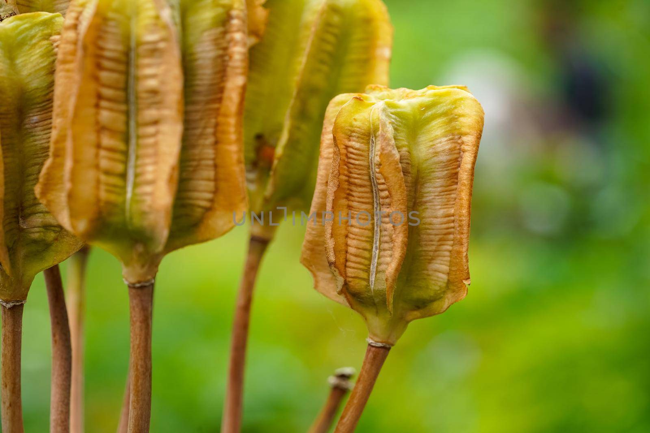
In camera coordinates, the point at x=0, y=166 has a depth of 220 mm.
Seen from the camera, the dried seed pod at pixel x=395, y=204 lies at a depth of 224 mm.
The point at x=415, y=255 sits 233 mm from the camera.
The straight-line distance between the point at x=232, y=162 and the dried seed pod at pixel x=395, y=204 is 38 mm.
